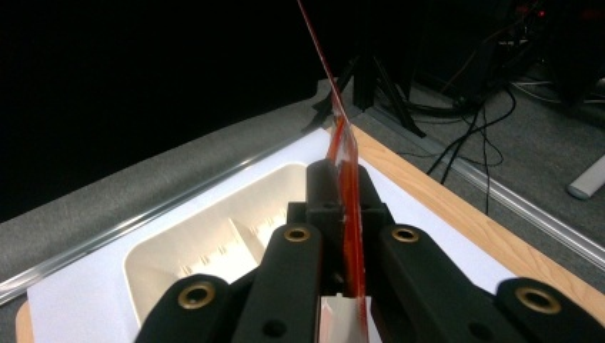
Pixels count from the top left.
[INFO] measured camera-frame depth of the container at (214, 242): 406 mm.
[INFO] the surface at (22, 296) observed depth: 1131 mm.
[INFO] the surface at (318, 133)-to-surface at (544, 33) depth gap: 934 mm.
